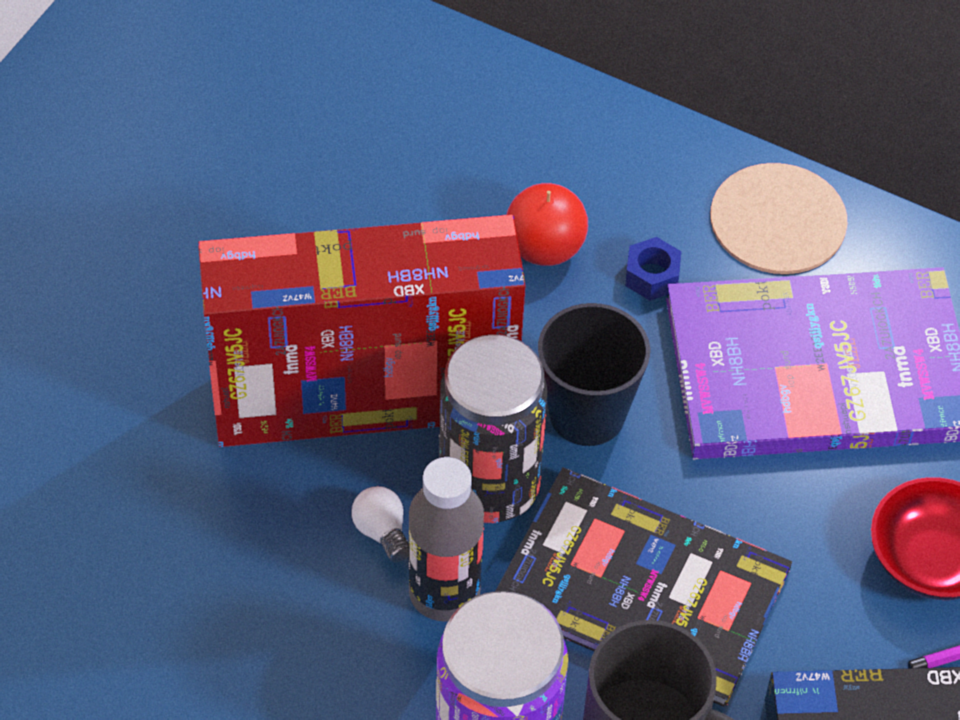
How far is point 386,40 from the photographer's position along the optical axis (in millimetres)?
1992

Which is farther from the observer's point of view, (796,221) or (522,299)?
(796,221)

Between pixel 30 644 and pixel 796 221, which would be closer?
pixel 30 644

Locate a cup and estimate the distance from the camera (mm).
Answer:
[592, 364], 1790 mm

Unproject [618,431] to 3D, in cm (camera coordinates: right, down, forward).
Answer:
(9.8, 5.0, 178.0)

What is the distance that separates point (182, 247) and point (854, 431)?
0.511m

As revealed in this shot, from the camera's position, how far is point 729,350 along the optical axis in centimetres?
180.5

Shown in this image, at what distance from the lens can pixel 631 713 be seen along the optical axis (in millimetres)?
1655

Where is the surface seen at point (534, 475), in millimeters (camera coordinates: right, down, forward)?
(37, 78, 1714)

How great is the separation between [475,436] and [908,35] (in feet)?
2.134

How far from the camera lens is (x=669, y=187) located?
1.914 m

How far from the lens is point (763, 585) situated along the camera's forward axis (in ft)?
5.590

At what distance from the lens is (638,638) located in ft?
5.321

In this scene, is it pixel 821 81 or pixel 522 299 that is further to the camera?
pixel 821 81

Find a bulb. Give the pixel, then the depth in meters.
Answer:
(382,520), 1.705 meters

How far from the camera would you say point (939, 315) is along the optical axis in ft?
5.996

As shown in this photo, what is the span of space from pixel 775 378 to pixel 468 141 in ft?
1.041

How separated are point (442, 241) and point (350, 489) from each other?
196mm

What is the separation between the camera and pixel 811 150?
225.6 cm
